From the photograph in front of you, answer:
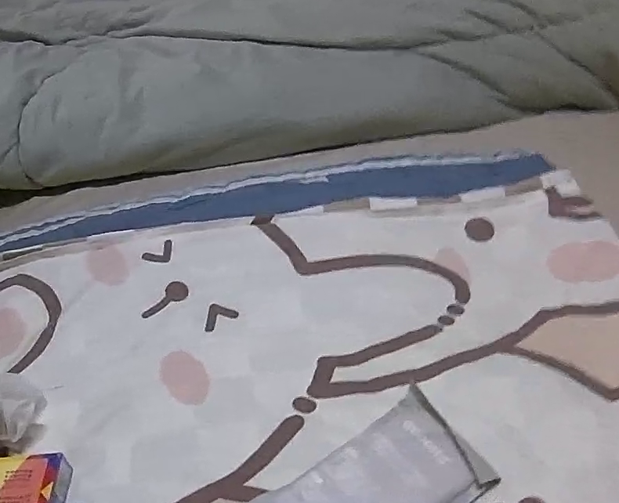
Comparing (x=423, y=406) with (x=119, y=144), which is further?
(x=119, y=144)

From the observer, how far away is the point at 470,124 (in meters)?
0.662

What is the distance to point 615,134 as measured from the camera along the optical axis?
2.100 ft

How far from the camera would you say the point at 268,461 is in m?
0.322

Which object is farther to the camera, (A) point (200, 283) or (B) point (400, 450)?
(A) point (200, 283)

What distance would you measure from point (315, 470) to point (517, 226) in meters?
0.283

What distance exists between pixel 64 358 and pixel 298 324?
0.173 metres

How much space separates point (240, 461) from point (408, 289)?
18.2cm

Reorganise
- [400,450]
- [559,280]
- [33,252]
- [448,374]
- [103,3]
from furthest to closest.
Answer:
1. [103,3]
2. [33,252]
3. [559,280]
4. [448,374]
5. [400,450]

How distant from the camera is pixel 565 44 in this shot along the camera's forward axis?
645 mm

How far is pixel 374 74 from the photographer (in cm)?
64.2

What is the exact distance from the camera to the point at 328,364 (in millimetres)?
378

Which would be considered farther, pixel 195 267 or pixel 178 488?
pixel 195 267

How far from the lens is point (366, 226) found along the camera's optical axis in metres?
0.476

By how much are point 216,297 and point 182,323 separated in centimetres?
3.3

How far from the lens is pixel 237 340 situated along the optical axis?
401 millimetres

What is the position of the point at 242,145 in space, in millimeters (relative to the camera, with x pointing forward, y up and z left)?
(640, 119, 73)

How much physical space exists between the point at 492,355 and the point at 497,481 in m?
0.099

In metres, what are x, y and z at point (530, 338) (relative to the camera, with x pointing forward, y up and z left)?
(0.379, -0.056, -0.152)

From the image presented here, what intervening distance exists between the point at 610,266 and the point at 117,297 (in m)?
0.382

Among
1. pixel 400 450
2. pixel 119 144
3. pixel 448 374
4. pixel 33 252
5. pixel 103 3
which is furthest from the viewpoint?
pixel 103 3

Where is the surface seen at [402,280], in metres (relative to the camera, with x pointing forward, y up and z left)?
(0.436, -0.021, -0.070)

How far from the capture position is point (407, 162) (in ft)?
1.908
